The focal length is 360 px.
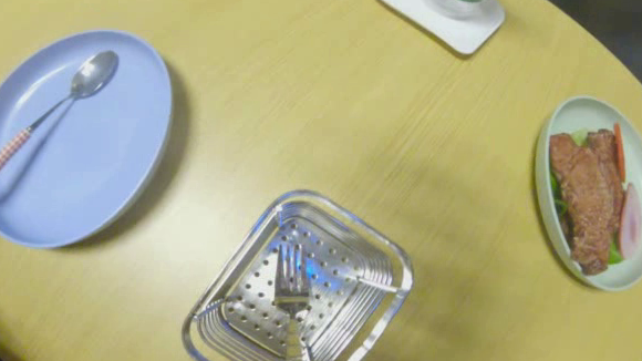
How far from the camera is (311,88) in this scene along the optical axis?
0.30m

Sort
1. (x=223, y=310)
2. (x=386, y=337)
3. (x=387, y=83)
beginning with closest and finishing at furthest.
1. (x=223, y=310)
2. (x=386, y=337)
3. (x=387, y=83)

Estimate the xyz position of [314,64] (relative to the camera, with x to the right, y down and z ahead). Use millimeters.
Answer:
(-4, -118, 306)

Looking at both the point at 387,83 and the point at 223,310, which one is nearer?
the point at 223,310

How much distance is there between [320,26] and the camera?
12.45 inches

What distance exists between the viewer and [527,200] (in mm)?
290

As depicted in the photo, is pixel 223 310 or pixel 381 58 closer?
pixel 223 310

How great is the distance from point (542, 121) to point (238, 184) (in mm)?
297

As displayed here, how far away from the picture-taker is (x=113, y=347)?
0.763 ft

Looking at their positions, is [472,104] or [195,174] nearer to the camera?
[195,174]

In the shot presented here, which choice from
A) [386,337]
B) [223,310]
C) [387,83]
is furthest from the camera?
[387,83]

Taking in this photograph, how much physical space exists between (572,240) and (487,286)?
9.0cm

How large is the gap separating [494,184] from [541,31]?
25.1 centimetres

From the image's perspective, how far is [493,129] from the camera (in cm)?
30.3

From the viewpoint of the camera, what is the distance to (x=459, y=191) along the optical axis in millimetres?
288

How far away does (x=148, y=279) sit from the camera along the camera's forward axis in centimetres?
25.1

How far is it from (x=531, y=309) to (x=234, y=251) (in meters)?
0.27

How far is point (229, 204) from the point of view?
0.27 meters

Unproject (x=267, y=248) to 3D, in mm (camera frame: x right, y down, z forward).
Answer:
(-38, 55, 251)

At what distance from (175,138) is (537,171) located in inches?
12.26

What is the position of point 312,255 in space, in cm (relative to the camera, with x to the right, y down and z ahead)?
(-0.6, 6.2, 25.7)

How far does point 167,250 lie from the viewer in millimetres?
258

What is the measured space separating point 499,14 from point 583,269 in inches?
12.28
